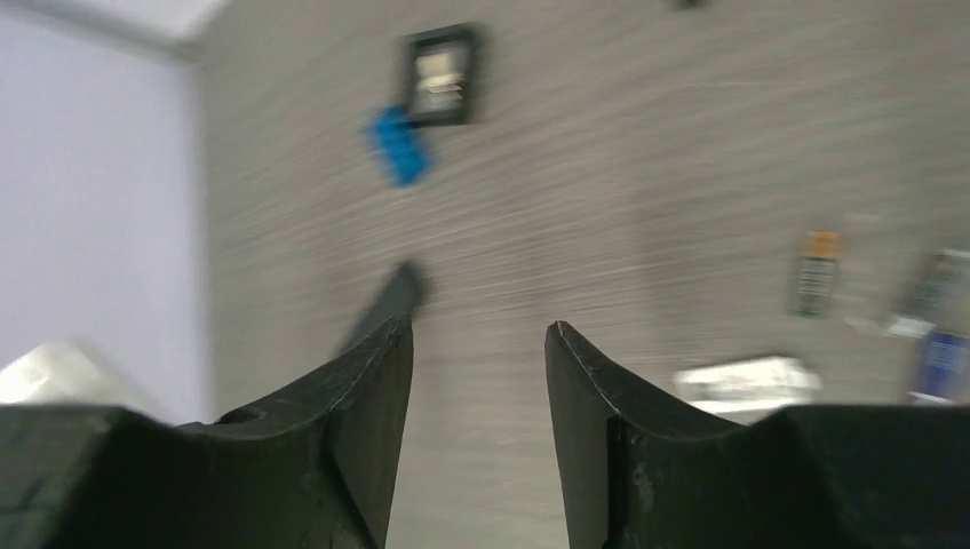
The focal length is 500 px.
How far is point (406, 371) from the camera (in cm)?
14.2
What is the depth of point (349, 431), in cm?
8.3
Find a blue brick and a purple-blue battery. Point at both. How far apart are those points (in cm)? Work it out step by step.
Blue brick: pixel (398, 145), depth ≈ 39.7 cm
Purple-blue battery: pixel (940, 376), depth ≈ 20.3 cm
Gap in the image plane ≈ 29.8 cm
Depth gap = 39.7 − 20.3 = 19.4 cm
Distance = √(gap in the image plane² + depth gap²) = √(29.8² + 19.4²) = 35.6 cm
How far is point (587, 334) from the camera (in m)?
0.313
